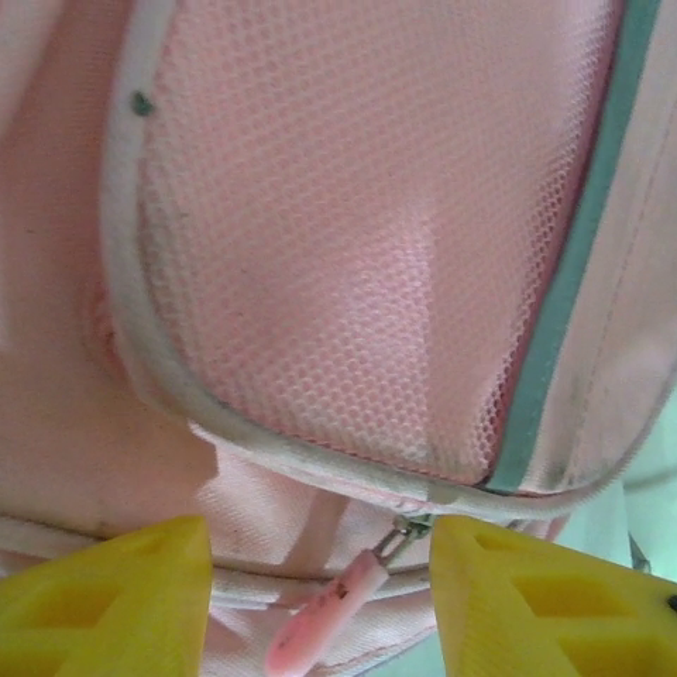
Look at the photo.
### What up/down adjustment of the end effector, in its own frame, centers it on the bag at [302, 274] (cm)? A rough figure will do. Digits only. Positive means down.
-4

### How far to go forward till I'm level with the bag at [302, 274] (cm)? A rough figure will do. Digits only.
1

